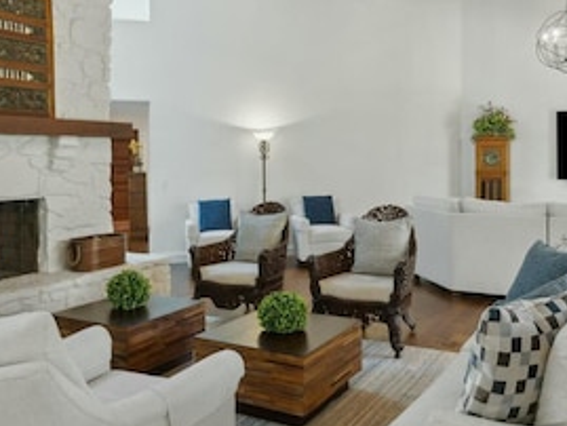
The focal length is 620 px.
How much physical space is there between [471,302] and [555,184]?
3.69 metres

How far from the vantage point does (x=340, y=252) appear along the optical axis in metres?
4.70

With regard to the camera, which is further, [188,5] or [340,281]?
[188,5]

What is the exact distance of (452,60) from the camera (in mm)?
8925

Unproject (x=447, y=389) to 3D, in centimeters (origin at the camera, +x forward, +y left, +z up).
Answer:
(235, -62, -65)

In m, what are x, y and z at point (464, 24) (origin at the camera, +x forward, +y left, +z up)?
(8.85, -2.67, 2.77)

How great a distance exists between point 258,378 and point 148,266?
2439mm

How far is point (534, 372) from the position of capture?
5.58ft

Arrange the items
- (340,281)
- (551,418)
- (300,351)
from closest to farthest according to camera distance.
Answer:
(551,418), (300,351), (340,281)

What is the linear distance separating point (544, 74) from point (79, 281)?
6.80 m

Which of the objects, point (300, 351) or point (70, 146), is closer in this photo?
point (300, 351)

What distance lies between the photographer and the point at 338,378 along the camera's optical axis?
3.49 metres

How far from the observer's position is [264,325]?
135 inches

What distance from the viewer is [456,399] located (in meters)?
2.20

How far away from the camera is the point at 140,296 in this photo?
4023 mm

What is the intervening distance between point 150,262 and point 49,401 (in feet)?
12.5

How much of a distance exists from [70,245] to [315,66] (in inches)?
189

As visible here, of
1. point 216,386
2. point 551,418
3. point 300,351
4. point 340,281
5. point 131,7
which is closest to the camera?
point 551,418

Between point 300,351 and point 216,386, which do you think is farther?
point 300,351

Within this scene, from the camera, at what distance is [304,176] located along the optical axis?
8.74 m

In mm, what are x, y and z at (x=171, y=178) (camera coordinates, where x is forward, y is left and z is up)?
(8199, 1428, 469)

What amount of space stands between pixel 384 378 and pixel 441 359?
0.55m

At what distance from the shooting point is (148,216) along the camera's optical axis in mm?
8329
